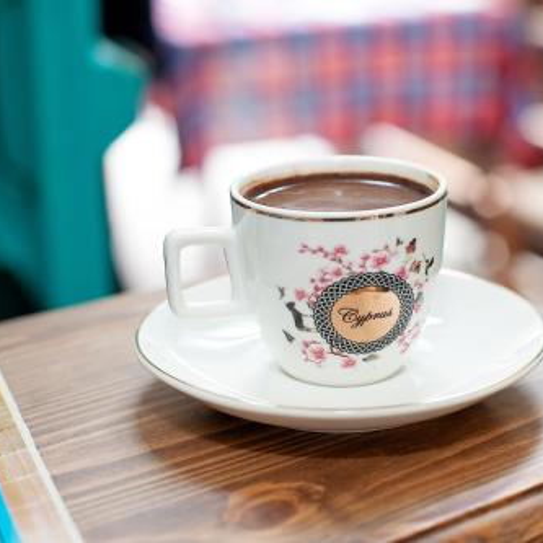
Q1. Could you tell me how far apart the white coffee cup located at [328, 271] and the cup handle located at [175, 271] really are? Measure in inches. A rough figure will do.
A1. 2 inches.

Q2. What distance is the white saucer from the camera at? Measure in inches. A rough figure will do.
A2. 19 inches.

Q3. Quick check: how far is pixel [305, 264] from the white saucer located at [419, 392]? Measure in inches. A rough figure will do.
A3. 2 inches.

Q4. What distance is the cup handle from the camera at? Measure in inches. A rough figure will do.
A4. 20 inches.

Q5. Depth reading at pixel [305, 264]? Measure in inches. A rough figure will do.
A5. 19 inches.

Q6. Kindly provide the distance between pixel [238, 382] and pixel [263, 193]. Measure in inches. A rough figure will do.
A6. 2 inches.

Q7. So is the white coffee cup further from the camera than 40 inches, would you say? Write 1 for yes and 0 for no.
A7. 0

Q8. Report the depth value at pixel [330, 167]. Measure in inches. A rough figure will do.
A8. 21 inches.

